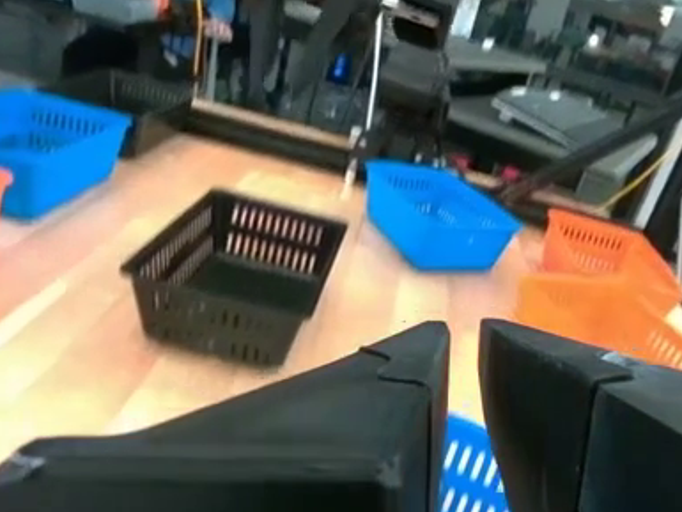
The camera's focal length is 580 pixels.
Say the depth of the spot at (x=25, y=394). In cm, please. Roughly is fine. about 32 cm
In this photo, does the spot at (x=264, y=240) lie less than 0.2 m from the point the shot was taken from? no
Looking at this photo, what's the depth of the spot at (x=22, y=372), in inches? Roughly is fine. about 13 in
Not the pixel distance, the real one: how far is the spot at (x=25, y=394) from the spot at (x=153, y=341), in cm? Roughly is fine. about 8 cm
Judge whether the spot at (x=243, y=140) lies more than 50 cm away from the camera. yes
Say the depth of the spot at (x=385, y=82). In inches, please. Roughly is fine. about 26 in
